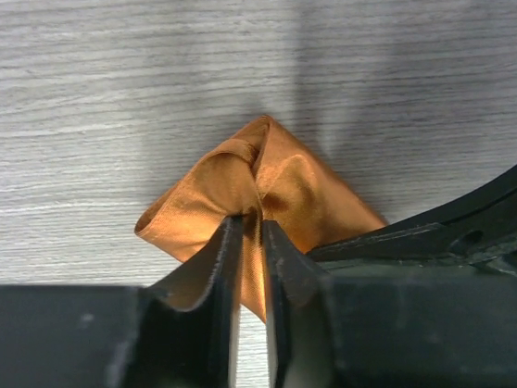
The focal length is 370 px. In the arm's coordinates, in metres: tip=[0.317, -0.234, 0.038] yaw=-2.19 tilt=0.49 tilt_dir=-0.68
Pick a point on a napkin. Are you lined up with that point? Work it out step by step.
Napkin: pixel (291, 190)
Spot straight below the gripper: (251, 227)
Error right in the picture ~ 0.017 m
Error up in the picture ~ 0.014 m
Picture right, in the arm's axes = (cos(yaw), sin(yaw)) = (cos(-2.19), sin(-2.19)) = (-0.580, -0.814)
Picture up, in the arm's axes = (-sin(yaw), cos(yaw)) = (0.814, -0.580)
Move = error right * picture right + error up * picture up = 0.017 * (-0.580, -0.814) + 0.014 * (0.814, -0.580) = (0.002, -0.022) m
Target = tip + move = (0.317, -0.234) + (0.002, -0.022) = (0.319, -0.256) m
Distance to move = sqrt(0.002**2 + (-0.022)**2) = 0.022 m
Lined up (within 0.02 m)? 0.022 >= 0.02, so no
